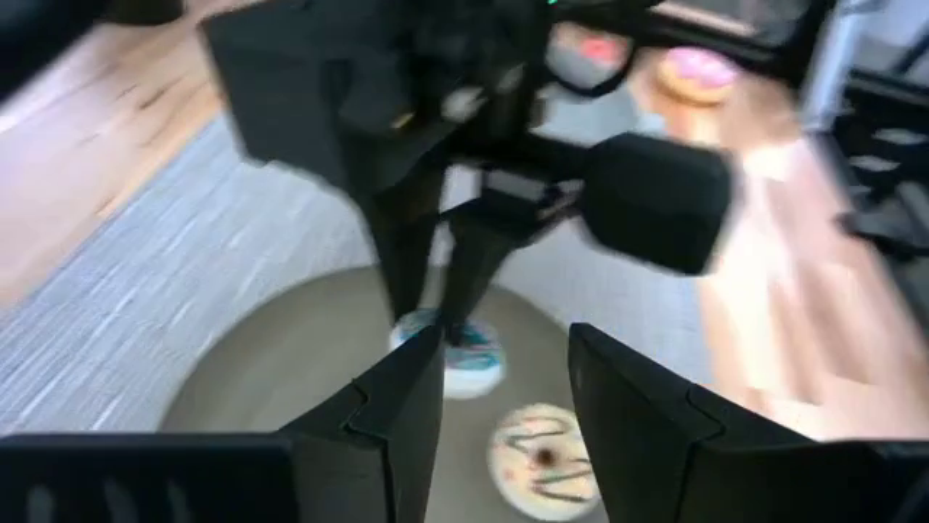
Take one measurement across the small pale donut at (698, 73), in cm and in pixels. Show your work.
Real span: about 8.3 cm
Opposite edges: (663, 58), (731, 92)
Span in pixels = sqrt((731 - 663)^2 + (92 - 58)^2) = 76 px
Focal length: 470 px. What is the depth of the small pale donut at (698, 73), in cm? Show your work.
Depth = focal length * real span / span in pixels = 470 * 8.3 / 76 = 51.3 cm
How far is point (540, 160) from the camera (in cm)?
15.3
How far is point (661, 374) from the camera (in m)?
0.078
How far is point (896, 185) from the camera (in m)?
0.646
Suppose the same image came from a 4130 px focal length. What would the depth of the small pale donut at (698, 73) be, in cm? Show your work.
Depth = focal length * real span / span in pixels = 4130 * 8.3 / 76 = 451.0 cm
